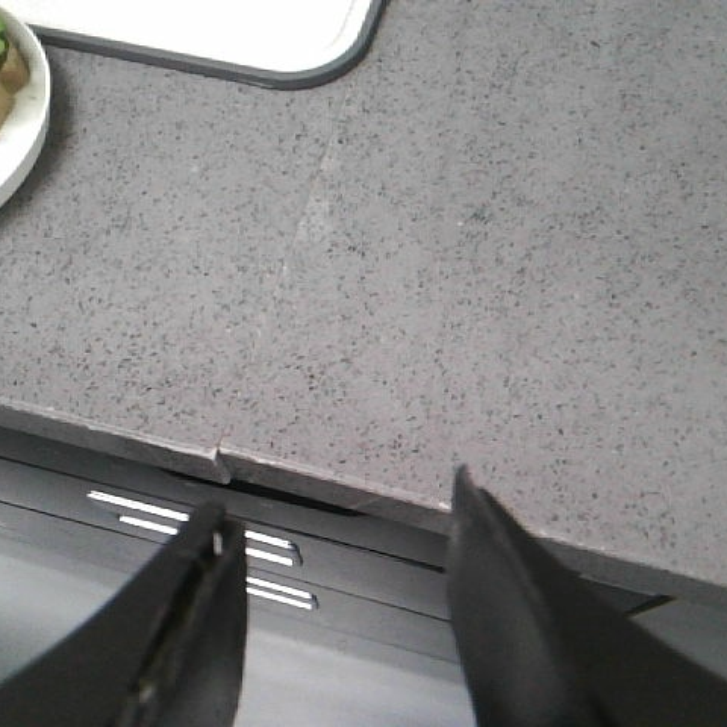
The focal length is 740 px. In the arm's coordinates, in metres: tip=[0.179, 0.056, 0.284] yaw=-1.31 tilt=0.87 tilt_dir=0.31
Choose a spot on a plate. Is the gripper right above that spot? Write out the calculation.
Plate: at (5, 165)
Where the gripper would land: (376, 671)
Gap right in the image ≈ -0.176 m
Gap up in the image ≈ 0.237 m
Image right, in the arm's axes = (cos(yaw), sin(yaw)) = (cos(-1.31), sin(-1.31)) = (0.258, -0.966)
Image up, in the arm's axes = (-sin(yaw), cos(yaw)) = (0.966, 0.258)
Move = gap right * image right + gap up * image up = -0.176 * (0.258, -0.966) + 0.237 * (0.966, 0.258) = (0.184, 0.231) m
Goal = tip + move = (0.179, 0.056) + (0.184, 0.231) = (0.363, 0.287) m
Distance to move = sqrt(0.184^2 + 0.231^2) = 0.295 m
Lined up (within 0.02 m)? 0.295 >= 0.02, so no
